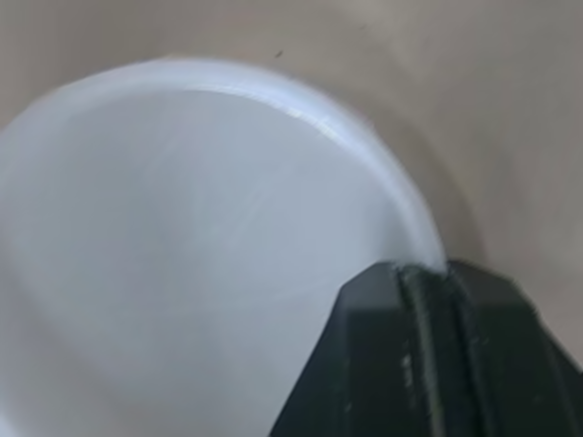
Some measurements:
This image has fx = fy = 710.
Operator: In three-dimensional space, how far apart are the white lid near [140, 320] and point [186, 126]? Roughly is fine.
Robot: 3 centimetres.
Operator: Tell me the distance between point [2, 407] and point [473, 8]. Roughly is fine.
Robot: 9 centimetres.
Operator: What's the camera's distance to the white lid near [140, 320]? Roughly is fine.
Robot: 11 centimetres.
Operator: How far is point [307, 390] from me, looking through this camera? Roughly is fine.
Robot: 7 centimetres.
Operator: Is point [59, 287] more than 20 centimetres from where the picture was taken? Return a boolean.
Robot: False
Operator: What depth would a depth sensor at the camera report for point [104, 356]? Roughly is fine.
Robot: 11 centimetres.
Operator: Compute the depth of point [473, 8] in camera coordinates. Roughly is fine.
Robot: 10 centimetres.
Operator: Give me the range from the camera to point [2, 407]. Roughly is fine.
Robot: 10 centimetres.
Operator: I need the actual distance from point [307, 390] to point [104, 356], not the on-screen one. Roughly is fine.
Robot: 5 centimetres.
